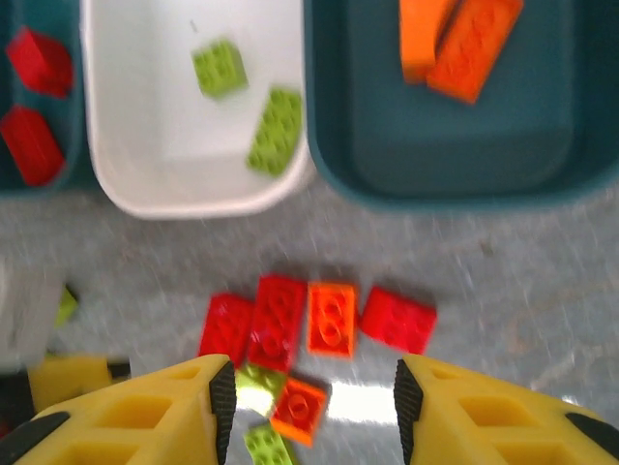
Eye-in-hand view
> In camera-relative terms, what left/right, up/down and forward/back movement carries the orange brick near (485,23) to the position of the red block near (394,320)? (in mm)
left: 51 millimetres; down: 184 millimetres; forward: 20 millimetres
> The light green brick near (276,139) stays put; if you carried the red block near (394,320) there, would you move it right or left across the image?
left
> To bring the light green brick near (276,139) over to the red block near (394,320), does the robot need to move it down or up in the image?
down
